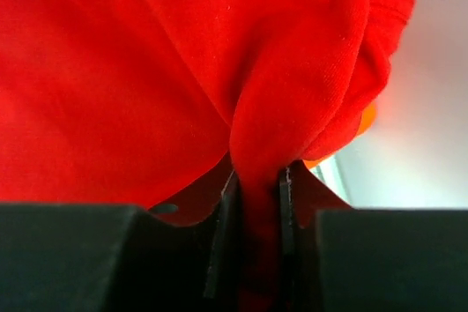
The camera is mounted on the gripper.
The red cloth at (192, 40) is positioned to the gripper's left.
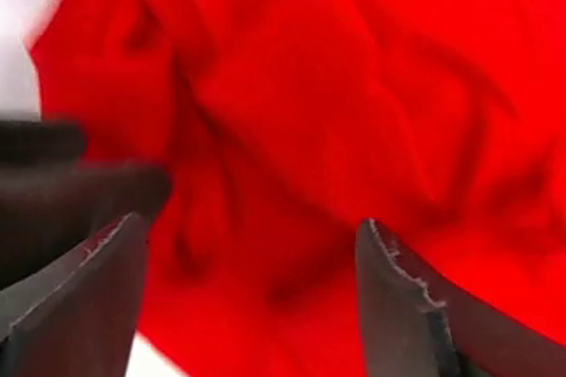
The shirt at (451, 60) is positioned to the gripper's right.
